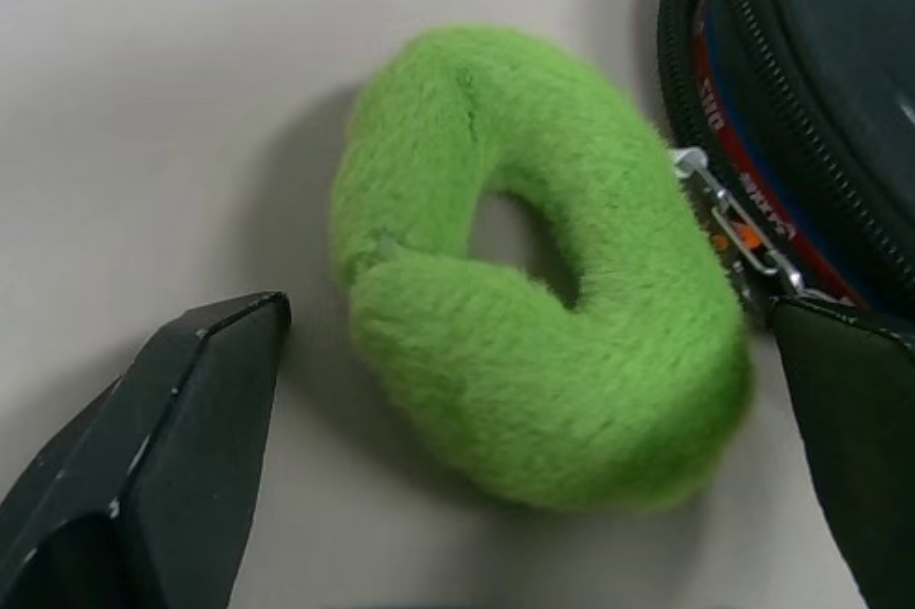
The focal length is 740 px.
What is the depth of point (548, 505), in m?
0.09
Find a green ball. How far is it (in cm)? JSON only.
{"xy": [534, 292], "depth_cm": 9.3}
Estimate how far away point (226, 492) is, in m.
0.07
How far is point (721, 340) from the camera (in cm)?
9.7
